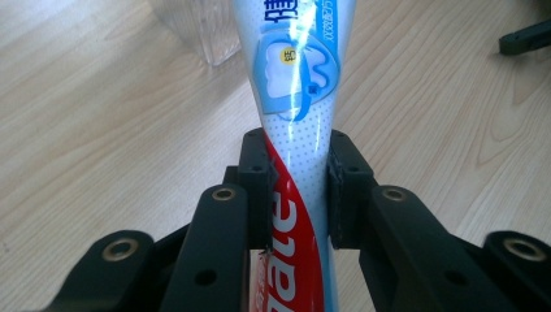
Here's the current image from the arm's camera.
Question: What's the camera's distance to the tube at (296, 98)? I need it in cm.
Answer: ~8.9 cm.

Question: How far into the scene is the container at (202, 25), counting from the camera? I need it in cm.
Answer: ~18.3 cm.

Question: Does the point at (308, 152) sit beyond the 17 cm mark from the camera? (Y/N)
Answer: N.

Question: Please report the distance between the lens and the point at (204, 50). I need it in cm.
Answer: ~20.9 cm.

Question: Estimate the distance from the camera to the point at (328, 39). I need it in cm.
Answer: ~9.0 cm.

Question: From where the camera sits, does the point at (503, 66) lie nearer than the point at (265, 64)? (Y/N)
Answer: N.

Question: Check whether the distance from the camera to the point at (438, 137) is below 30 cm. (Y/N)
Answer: Y.

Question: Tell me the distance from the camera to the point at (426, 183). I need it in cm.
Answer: ~21.1 cm.

